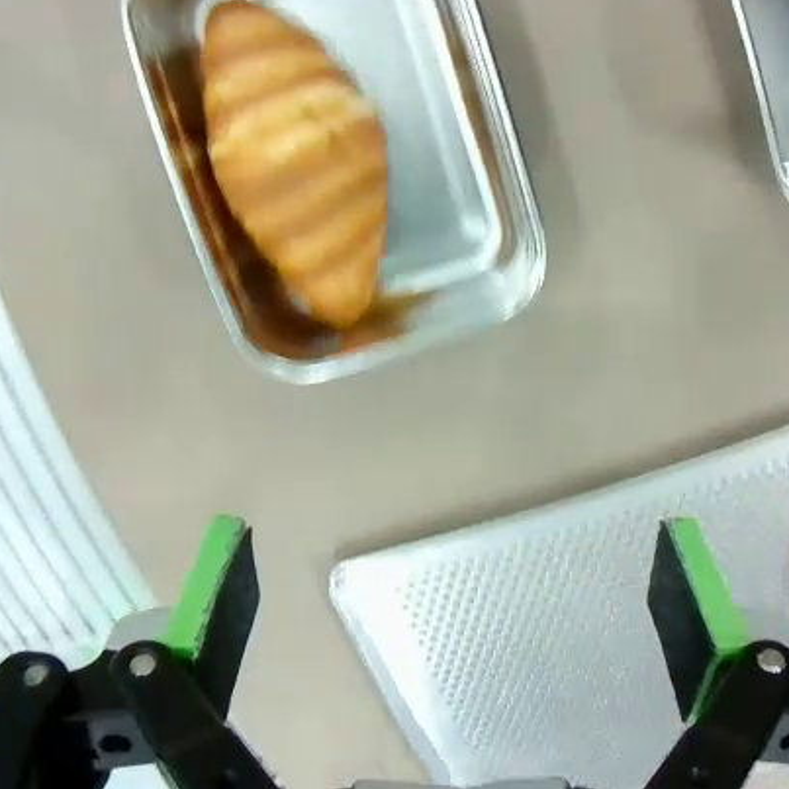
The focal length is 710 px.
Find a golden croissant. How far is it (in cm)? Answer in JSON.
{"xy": [296, 167], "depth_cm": 26.0}
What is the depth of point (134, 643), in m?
0.095
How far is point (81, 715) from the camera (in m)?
0.080
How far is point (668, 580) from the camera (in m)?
0.120
